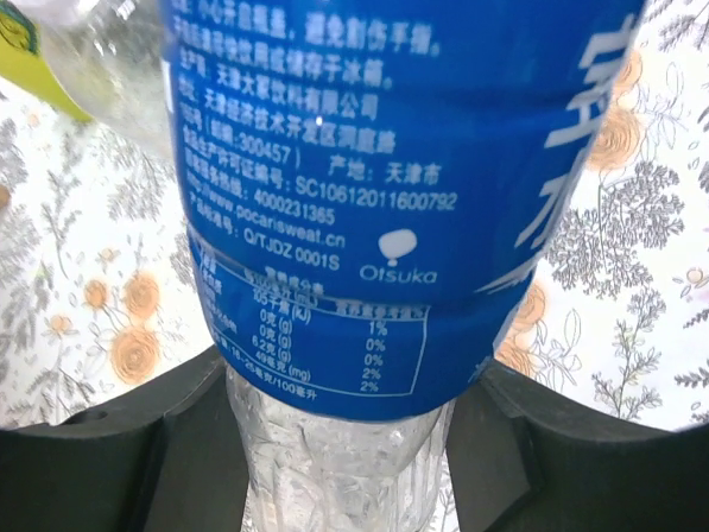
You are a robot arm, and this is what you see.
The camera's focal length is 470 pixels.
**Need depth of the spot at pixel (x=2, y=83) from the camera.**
14.9 in

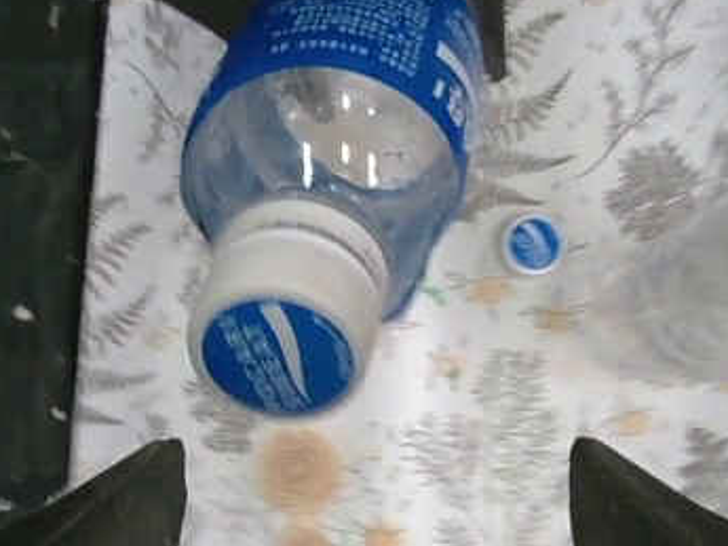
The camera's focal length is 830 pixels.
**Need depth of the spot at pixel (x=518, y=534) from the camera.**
15.2 in

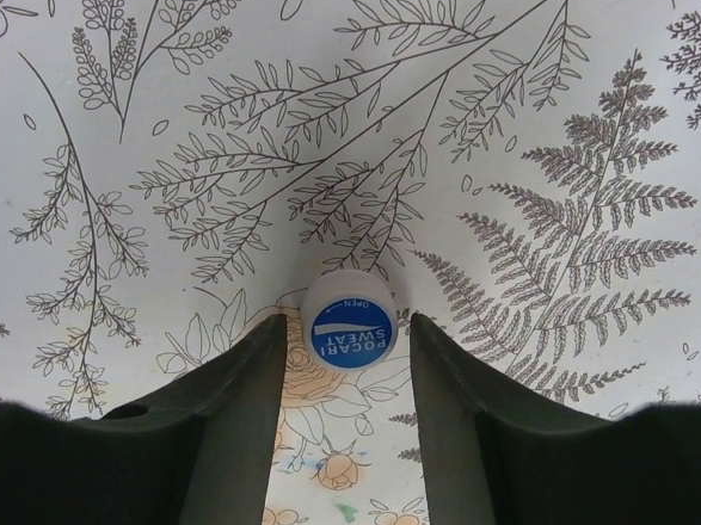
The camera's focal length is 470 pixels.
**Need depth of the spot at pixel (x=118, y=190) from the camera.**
5.2 in

